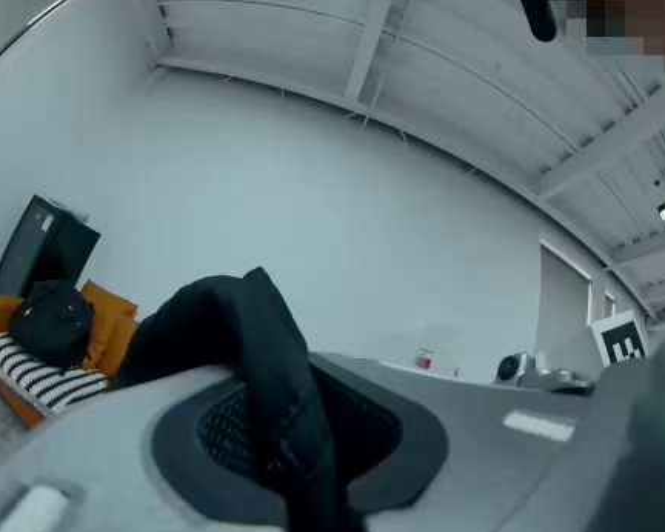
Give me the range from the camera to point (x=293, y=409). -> 7.7cm
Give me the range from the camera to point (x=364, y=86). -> 152.3cm
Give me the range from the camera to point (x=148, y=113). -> 138.5cm
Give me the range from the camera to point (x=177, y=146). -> 140.2cm
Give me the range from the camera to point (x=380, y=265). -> 156.7cm
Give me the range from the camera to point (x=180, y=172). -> 137.2cm
